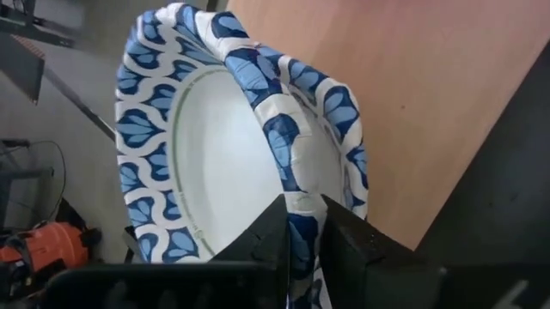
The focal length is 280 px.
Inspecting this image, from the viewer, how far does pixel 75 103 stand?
2.26 m

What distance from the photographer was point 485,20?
136 millimetres

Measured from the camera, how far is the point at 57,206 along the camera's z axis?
2.48 meters

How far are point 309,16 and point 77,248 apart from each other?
2.56 m

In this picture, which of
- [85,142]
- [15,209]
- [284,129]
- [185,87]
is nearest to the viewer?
[284,129]

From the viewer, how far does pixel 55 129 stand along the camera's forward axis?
2.44m

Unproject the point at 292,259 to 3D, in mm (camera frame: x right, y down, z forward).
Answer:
(4, 31, 83)

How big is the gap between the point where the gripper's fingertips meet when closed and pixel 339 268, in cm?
3.6

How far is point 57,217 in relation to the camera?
2482mm

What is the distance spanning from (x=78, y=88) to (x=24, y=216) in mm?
1585

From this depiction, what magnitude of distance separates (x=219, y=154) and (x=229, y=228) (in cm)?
5.1

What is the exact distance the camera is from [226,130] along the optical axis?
0.586ft

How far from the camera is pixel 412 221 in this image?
0.503 ft

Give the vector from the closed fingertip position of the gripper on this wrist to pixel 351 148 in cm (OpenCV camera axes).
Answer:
(2.2, -2.3, 1.1)

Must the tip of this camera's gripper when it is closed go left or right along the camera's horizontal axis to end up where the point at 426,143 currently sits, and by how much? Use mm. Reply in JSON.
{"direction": "right", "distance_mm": 71}

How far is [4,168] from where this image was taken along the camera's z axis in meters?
2.50

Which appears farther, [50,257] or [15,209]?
[15,209]

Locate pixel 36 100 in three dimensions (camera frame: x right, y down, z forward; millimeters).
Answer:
(-2257, -528, 2579)

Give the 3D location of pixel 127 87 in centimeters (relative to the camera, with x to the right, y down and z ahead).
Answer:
(-9.5, -4.4, 17.5)

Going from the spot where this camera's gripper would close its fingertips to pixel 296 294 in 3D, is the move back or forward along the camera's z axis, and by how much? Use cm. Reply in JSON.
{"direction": "back", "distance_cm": 2.4}

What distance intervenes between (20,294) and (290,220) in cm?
262.6

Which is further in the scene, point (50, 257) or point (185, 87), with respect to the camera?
point (50, 257)

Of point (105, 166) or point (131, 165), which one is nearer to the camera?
point (131, 165)

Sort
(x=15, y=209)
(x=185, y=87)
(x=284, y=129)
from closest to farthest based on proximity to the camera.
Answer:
(x=284, y=129) → (x=185, y=87) → (x=15, y=209)

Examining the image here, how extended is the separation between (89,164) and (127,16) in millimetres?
1160

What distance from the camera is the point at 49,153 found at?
8.258 ft

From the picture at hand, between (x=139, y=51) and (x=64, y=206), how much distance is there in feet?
9.60
